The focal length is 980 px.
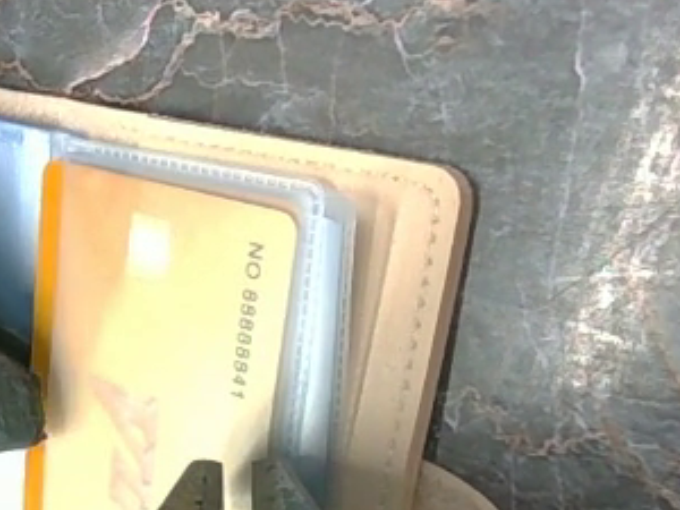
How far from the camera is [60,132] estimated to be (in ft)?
0.569

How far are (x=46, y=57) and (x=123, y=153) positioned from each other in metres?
0.033

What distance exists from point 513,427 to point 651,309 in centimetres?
2.4

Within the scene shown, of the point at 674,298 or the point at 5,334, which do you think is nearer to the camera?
the point at 674,298

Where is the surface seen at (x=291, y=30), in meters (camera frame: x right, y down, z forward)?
(-0.008, -0.033, 0.149)

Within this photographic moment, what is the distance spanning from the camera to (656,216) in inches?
4.69

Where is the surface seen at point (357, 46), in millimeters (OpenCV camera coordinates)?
(2, -29, 142)

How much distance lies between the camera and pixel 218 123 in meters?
0.159

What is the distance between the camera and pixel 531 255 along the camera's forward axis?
0.128 m

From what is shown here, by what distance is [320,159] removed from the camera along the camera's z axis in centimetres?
14.4

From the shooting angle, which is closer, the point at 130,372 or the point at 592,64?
the point at 592,64

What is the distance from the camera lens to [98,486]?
0.167 meters

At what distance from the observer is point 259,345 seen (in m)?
0.147

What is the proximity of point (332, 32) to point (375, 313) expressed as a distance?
0.134ft

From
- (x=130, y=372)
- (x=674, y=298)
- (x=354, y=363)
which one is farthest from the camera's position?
(x=130, y=372)

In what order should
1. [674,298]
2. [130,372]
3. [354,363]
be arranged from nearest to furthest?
[674,298]
[354,363]
[130,372]

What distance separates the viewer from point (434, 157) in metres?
0.136

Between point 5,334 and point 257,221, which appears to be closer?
point 257,221

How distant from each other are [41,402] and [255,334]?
0.051 meters

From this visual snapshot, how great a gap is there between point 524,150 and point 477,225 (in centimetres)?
1.1

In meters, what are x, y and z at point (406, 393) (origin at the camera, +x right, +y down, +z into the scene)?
(0.009, 0.019, 0.136)

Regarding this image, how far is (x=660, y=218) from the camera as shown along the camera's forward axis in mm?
119
